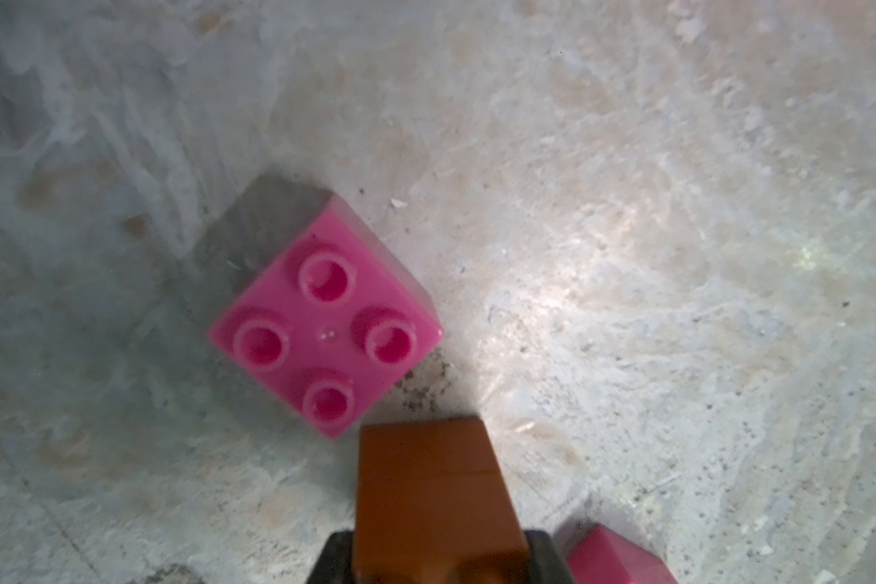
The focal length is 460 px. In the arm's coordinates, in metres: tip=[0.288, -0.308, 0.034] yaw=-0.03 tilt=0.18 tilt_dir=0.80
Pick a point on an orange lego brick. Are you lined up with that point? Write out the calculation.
Orange lego brick: at (438, 514)
Spot straight below the gripper: (435, 551)
Offset right in the image ≈ 0.001 m
Offset up in the image ≈ 0.014 m
Image right, in the arm's axes = (cos(yaw), sin(yaw)) = (cos(-0.03), sin(-0.03)) = (1.000, -0.030)
Image up, in the arm's axes = (-sin(yaw), cos(yaw)) = (0.030, 1.000)
Move = offset right · image right + offset up · image up = 0.001 · (1.000, -0.030) + 0.014 · (0.030, 1.000) = (0.001, 0.014) m
New position = tip + move = (0.288, -0.308) + (0.001, 0.014) = (0.289, -0.294) m
Distance to move = √(0.001² + 0.014²) = 0.014 m
Lined up (within 0.02 m)? 0.014 < 0.02, so yes
